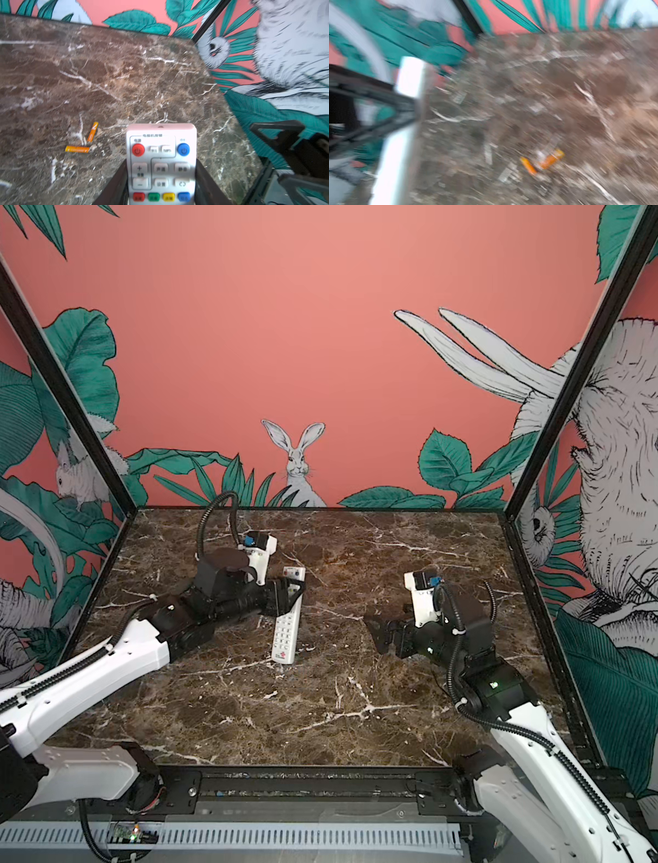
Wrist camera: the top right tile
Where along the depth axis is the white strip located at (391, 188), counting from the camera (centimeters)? I'd estimate 21.2 cm.
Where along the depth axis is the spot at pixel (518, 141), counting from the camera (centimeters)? I'd estimate 49.0 cm.
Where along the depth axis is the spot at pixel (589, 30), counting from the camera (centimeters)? I'd estimate 61.3 cm.
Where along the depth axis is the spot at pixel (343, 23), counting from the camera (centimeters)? I'd estimate 75.7 cm.
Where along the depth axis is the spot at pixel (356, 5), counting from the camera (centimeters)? I'd estimate 77.0 cm.
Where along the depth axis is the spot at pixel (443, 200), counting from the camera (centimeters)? I'd estimate 49.7 cm.
